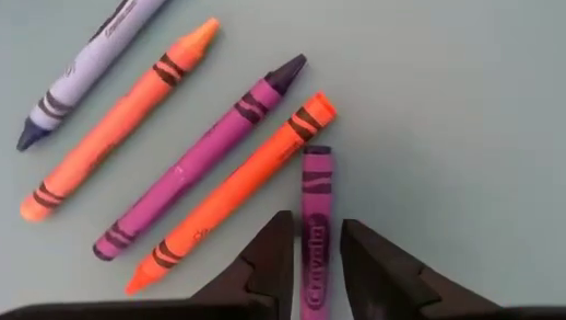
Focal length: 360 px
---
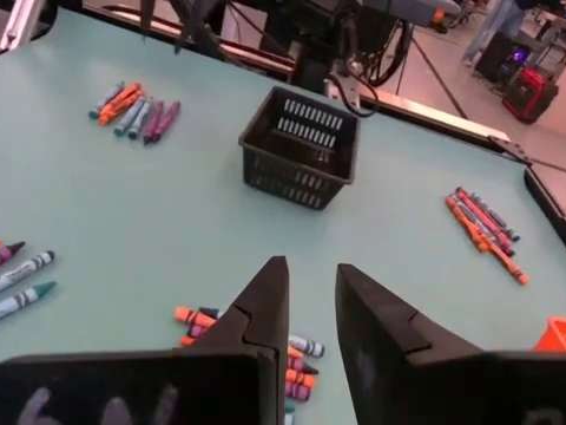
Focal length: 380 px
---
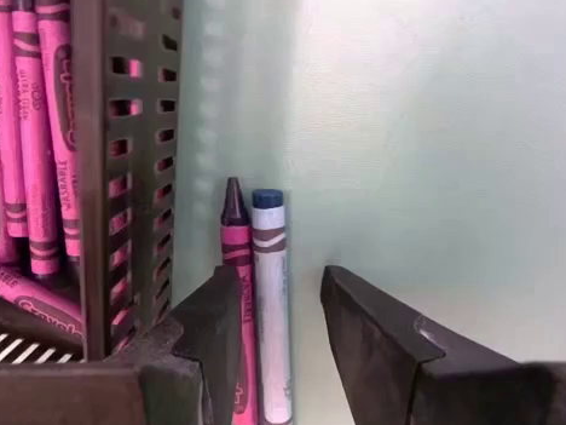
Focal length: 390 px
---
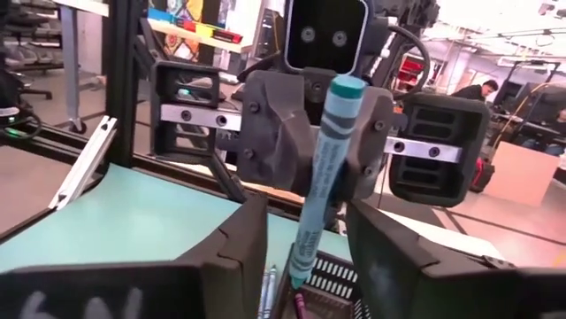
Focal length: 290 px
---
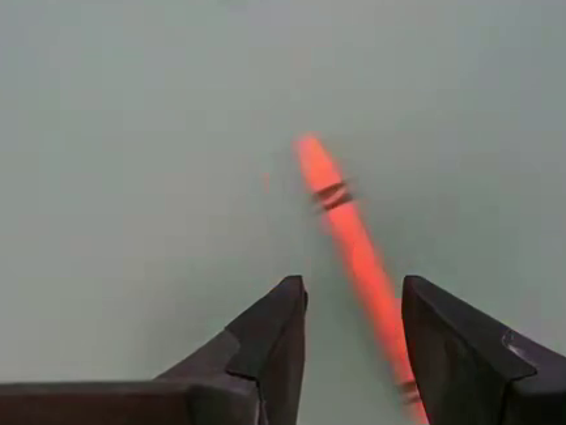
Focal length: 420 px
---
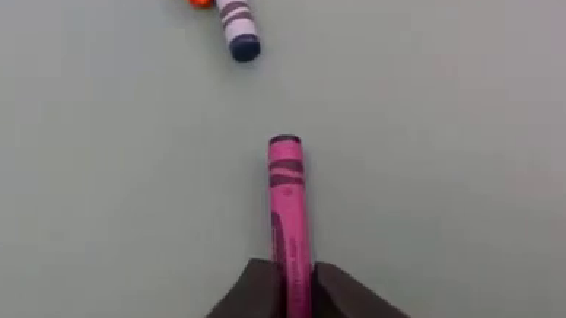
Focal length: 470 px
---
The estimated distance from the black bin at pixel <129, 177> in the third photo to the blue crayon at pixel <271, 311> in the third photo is 2 inches.
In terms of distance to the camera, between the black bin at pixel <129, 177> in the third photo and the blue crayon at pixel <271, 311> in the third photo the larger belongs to the blue crayon.
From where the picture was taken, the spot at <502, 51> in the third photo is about 4 inches away.
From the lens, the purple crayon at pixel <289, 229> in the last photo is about 4 inches away.
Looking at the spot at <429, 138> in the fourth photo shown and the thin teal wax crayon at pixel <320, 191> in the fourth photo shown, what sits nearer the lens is the thin teal wax crayon at pixel <320, 191> in the fourth photo shown.
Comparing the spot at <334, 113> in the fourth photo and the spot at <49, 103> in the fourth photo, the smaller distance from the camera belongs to the spot at <334, 113> in the fourth photo.
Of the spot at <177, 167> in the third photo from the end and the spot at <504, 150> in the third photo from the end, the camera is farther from the spot at <504, 150> in the third photo from the end.
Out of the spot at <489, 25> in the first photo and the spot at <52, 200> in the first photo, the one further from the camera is the spot at <52, 200> in the first photo.
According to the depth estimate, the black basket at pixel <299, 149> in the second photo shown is 19 inches from the camera.
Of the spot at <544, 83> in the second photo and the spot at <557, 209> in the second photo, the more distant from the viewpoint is the spot at <544, 83> in the second photo.
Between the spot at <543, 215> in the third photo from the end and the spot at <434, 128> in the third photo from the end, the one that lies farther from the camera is the spot at <543, 215> in the third photo from the end.
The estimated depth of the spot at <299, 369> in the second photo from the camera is 10 inches.
